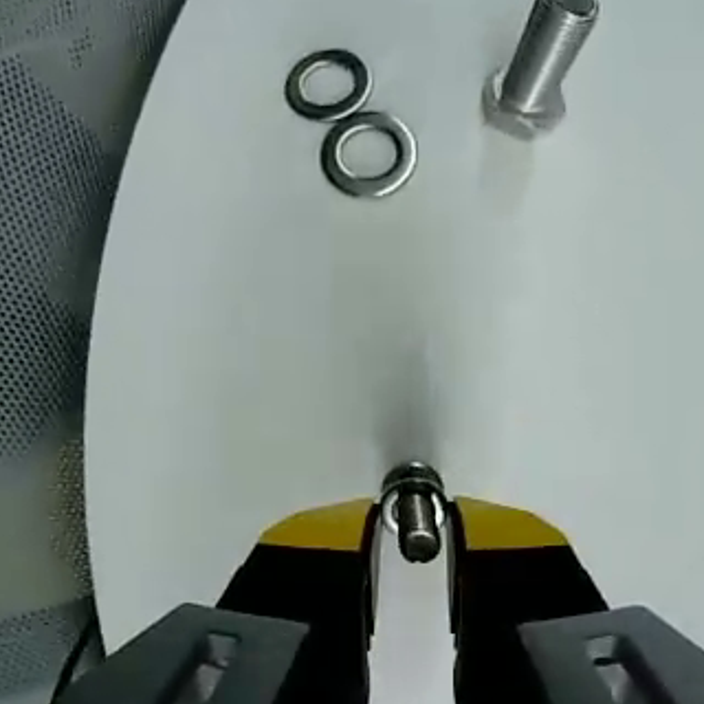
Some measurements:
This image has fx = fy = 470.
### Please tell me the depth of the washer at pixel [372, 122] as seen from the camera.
approximately 173 millimeters

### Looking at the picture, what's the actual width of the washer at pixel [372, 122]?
approximately 36 millimeters

